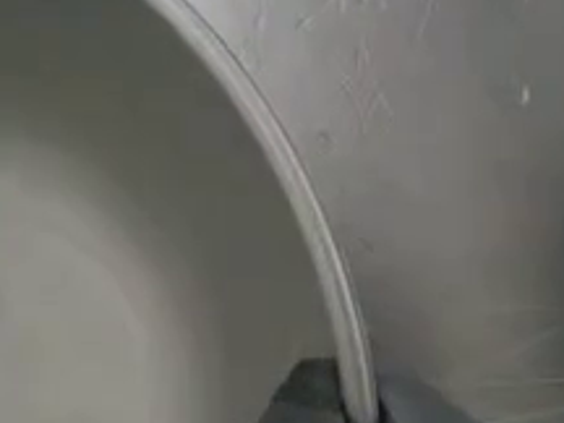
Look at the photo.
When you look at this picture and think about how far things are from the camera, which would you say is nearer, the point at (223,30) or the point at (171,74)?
point at (171,74)
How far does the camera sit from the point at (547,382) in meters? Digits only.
0.20
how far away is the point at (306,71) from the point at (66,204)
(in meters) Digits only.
0.09
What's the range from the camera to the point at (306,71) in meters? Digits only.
0.21
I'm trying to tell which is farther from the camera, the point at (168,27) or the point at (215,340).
point at (215,340)
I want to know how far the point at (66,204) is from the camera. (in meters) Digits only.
0.14
